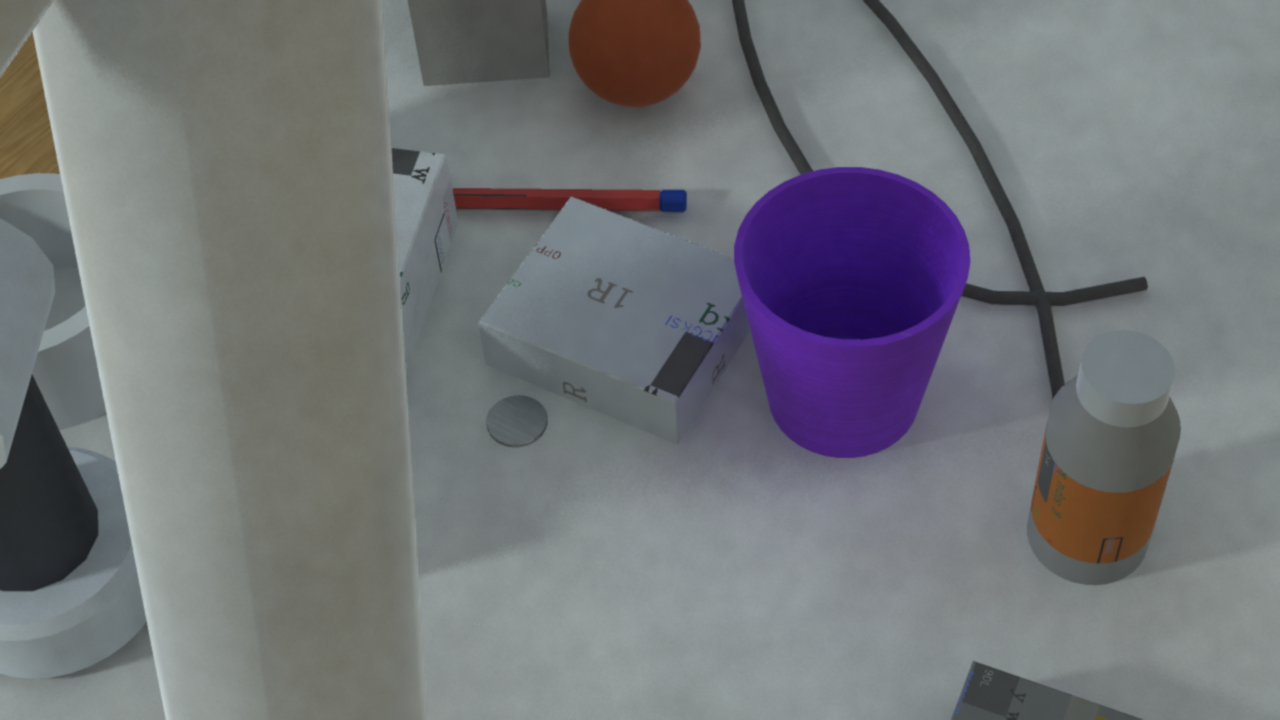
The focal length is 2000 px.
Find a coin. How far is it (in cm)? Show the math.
Position in the image: (517, 421)
Endpoints: (488, 430), (545, 411)
Span in pixels = √((545 − 488)² + (430 − 411)²) = 60 px
Physical span ≈ 2.3 cm
Depth = focal length × physical span ÷ span in pixels = 2000 × 2.3 ÷ 60 = 76.7 cm
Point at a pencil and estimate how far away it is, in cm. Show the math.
Position in the image: (562, 196)
Endpoints: (454, 199), (686, 200)
Span in pixels = √((686 − 454)² + (200 − 199)²) = 232 px
Physical span ≈ 9.7 cm
Depth = focal length × physical span ÷ span in pixels = 2000 × 9.7 ÷ 232 = 83.6 cm
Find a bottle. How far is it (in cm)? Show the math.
Position in the image: (1105, 460)
Endpoints: (1043, 439), (1169, 474)
Span in pixels = √((1169 − 1043)² + (474 − 439)²) = 131 px
Physical span ≈ 4.3 cm
Depth = focal length × physical span ÷ span in pixels = 2000 × 4.3 ÷ 131 = 65.6 cm
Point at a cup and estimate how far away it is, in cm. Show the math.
Position in the image: (849, 287)
Endpoints: (785, 434), (884, 171)
Span in pixels = √((884 − 785)² + (434 − 171)²) = 281 px
Physical span ≈ 10.6 cm
Depth = focal length × physical span ÷ span in pixels = 2000 × 10.6 ÷ 281 = 75.4 cm
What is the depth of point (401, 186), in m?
0.789
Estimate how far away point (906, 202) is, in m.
0.726
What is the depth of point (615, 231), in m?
0.789
